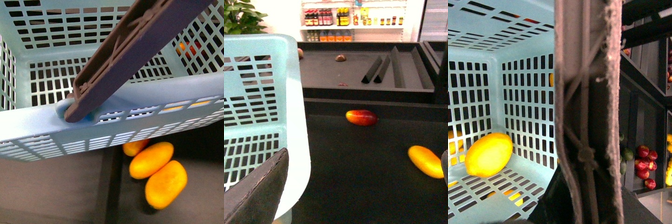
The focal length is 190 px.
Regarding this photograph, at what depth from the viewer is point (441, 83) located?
685 mm

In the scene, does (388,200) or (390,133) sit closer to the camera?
(388,200)

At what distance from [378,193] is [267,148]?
0.32m

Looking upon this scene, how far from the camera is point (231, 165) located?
373mm

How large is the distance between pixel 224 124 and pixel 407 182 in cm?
48.8

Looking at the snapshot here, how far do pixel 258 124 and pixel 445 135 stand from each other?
0.63 m

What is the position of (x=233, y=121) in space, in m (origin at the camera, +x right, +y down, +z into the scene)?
(-0.200, 0.019, 0.377)

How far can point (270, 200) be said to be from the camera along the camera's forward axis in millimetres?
83

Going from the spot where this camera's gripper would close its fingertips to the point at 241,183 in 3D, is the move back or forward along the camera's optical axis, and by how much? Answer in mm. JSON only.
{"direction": "back", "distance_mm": 25}

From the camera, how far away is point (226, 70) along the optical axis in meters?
0.33

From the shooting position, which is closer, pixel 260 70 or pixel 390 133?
pixel 260 70

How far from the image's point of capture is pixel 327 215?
46.0 cm

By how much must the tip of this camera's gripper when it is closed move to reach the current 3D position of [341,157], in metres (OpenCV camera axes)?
(0.003, 0.126, 0.517)

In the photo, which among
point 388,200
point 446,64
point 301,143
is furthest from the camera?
point 446,64

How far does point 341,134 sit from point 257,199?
630mm

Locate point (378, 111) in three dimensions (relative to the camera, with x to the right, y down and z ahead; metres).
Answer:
(0.172, -0.003, 0.740)

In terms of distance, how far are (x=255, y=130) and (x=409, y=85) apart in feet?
2.68

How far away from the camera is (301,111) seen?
0.20 meters

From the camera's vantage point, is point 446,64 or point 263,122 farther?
point 446,64

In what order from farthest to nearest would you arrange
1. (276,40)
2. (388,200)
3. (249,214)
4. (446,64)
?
1. (446,64)
2. (388,200)
3. (276,40)
4. (249,214)

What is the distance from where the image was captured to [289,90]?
0.23m

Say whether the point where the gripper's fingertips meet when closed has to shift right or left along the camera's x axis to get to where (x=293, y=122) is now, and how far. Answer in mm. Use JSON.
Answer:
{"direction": "left", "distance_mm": 57}

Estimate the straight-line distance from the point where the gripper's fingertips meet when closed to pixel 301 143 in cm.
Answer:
8.6

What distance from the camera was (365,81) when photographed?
3.334ft

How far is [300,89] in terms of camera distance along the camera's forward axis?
22.7cm

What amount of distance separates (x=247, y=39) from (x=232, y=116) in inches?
6.18

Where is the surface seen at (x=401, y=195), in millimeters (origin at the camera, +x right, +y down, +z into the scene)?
(178, 229, 491)
